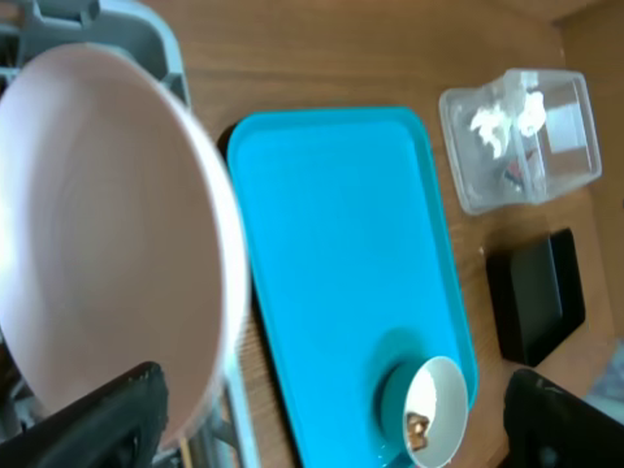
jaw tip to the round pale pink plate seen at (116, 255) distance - 6.1in.
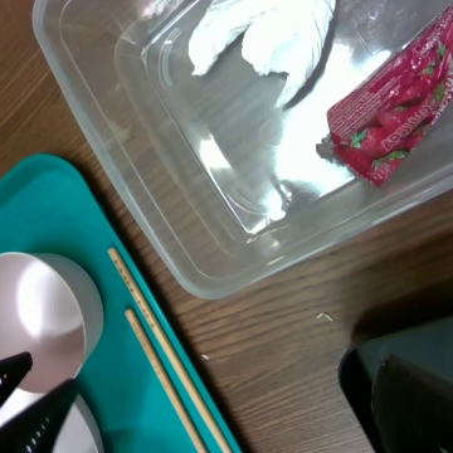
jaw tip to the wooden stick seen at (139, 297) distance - 9.4in.
